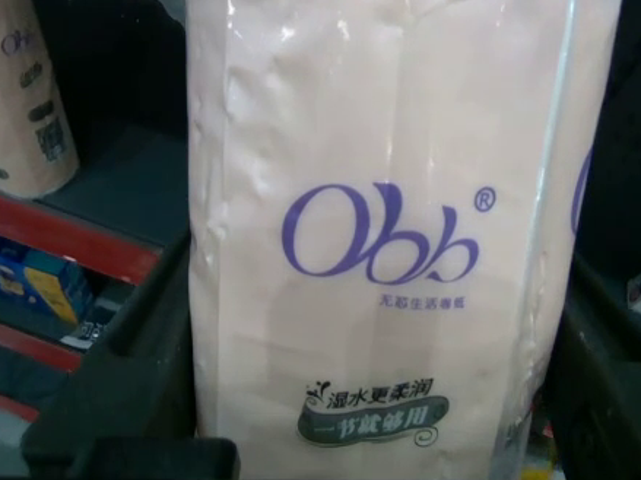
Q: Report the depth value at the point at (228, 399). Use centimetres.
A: Around 8.4 centimetres
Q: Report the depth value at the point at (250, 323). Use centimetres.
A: Around 7.9 centimetres
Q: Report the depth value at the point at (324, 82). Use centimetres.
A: Around 6.7 centimetres
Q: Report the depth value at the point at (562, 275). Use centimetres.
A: Around 8.4 centimetres
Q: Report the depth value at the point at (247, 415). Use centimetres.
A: Around 8.4 centimetres
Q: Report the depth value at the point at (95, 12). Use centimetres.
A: Around 56.3 centimetres
